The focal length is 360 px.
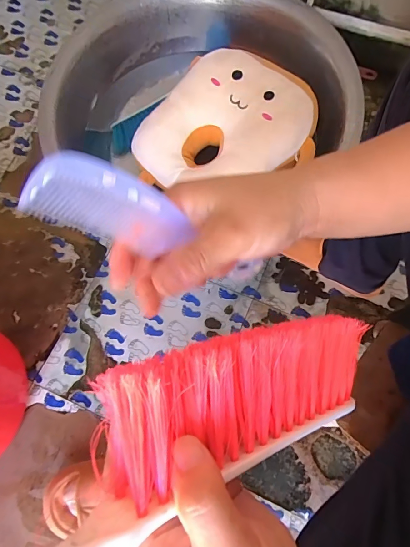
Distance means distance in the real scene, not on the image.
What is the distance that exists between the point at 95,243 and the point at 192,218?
580mm

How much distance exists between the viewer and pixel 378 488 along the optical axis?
333mm

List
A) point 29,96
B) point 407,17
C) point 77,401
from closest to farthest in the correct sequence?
point 77,401
point 407,17
point 29,96

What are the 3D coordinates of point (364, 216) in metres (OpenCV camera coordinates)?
(0.103, -0.037, 0.232)

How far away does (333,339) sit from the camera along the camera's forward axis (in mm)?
232

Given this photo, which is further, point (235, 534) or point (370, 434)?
point (370, 434)

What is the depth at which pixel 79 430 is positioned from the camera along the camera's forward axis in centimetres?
60.5

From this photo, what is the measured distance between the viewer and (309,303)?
68.2cm

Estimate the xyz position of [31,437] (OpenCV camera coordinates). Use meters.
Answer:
(-0.303, 0.285, 0.623)

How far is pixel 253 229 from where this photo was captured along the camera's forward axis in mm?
194

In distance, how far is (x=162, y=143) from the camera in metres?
0.664

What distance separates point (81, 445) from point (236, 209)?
560 mm

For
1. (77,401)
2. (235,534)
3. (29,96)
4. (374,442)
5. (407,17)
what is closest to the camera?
(235,534)

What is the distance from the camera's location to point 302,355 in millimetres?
210

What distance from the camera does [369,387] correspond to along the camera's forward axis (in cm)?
47.3

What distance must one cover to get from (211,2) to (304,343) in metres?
0.804

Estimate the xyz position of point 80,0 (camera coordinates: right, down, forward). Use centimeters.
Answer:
(-34.2, -74.9, 98.2)

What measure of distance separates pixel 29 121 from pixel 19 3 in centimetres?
42.7

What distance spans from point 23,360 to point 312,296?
55.4cm

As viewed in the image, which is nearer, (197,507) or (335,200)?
(197,507)

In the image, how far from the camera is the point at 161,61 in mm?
829

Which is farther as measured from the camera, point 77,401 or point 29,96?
point 29,96

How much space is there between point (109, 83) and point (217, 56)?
0.995 feet
